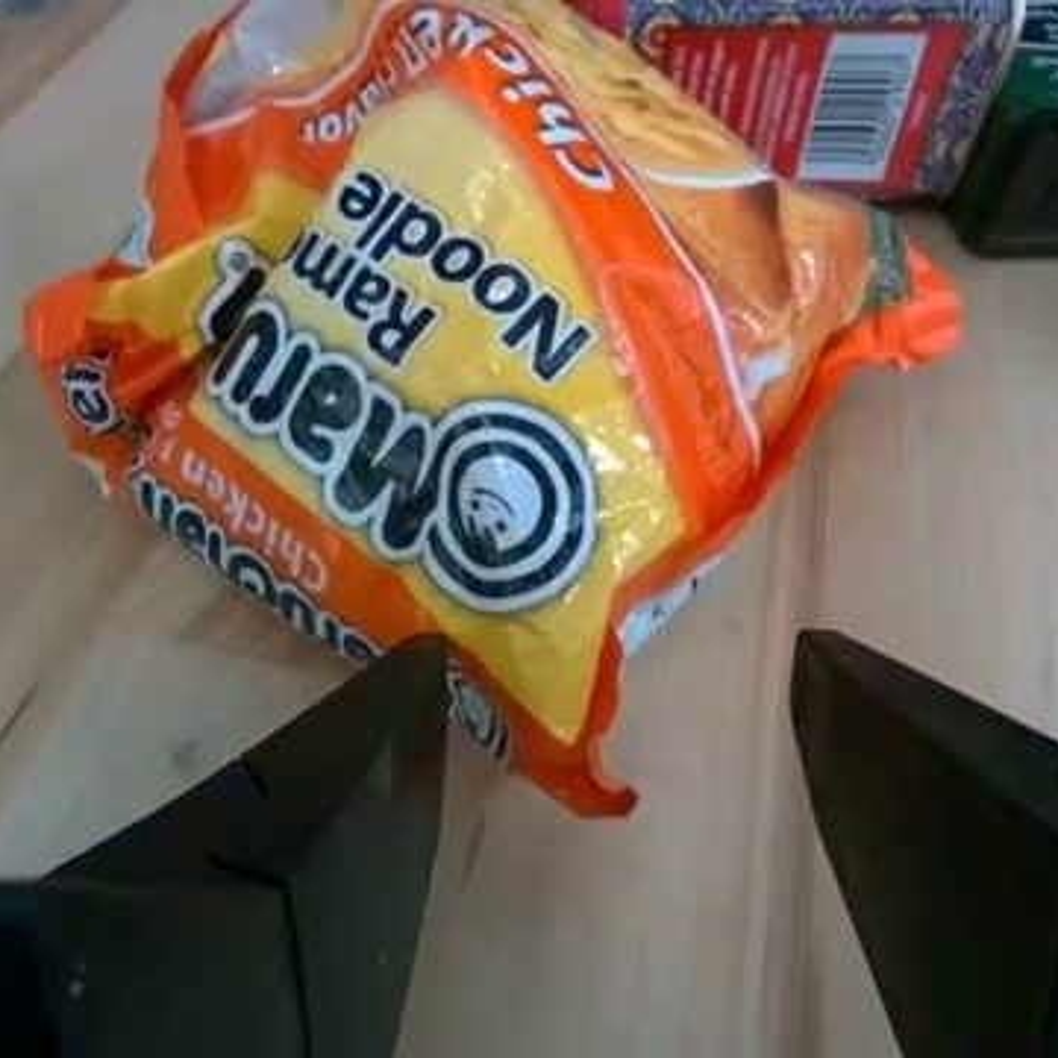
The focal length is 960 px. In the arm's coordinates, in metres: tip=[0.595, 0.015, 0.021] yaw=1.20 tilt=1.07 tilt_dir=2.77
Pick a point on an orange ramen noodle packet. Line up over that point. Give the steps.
Orange ramen noodle packet: pixel (471, 386)
Going straight down, the gripper lands at: (640, 694)
Error right in the image ≈ -0.019 m
Error up in the image ≈ 0.028 m
Image right, in the arm's axes = (cos(yaw), sin(yaw)) = (cos(1.20), sin(1.20)) = (0.362, 0.932)
Image up, in the arm's axes = (-sin(yaw), cos(yaw)) = (-0.932, 0.362)
Move = error right × image right + error up × image up = -0.019 × (0.362, 0.932) + 0.028 × (-0.932, 0.362) = (-0.033, -0.008) m
New position = tip + move = (0.595, 0.015) + (-0.033, -0.008) = (0.562, 0.007) m
Distance to move = √((-0.033)² + (-0.008)²) = 0.034 m
Lined up already (within 0.02 m)? 0.034 ≥ 0.02, so no
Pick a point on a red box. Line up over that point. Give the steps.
Red box: pixel (806, 74)
Going straight down, the gripper lands at: (640, 694)
Error right in the image ≈ 0.038 m
Error up in the image ≈ 0.126 m
Image right, in the arm's axes = (cos(yaw), sin(yaw)) = (cos(1.20), sin(1.20)) = (0.362, 0.932)
Image up, in the arm's axes = (-sin(yaw), cos(yaw)) = (-0.932, 0.362)
Move = error right × image right + error up × image up = 0.038 × (0.362, 0.932) + 0.126 × (-0.932, 0.362) = (-0.104, 0.081) m
New position = tip + move = (0.595, 0.015) + (-0.104, 0.081) = (0.491, 0.096) m
Distance to move = √((-0.104)² + 0.081²) = 0.132 m
Lined up already (within 0.02 m)? 0.132 ≥ 0.02, so no
